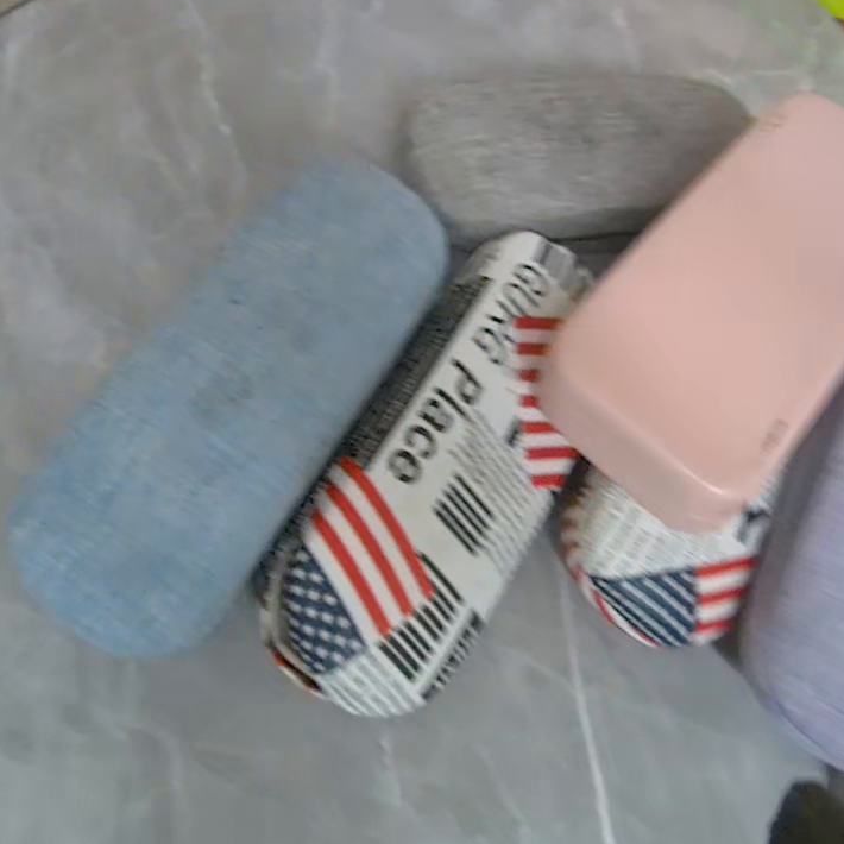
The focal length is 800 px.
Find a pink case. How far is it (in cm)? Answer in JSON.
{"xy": [745, 294], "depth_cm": 24.3}
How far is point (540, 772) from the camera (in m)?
0.241
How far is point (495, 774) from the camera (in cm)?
23.7
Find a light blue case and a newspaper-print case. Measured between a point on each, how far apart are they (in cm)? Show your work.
Light blue case: pixel (227, 407), depth ≈ 21.3 cm
Newspaper-print case: pixel (413, 518), depth ≈ 22.2 cm
Difference across the image ≈ 5.8 cm
Depth difference = 22.2 - 21.3 = 0.9 cm
Total distance = sqrt(difference across the image^2 + depth difference^2) = sqrt(5.8^2 + 0.9^2) = 5.9 cm
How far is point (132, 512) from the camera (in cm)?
19.9
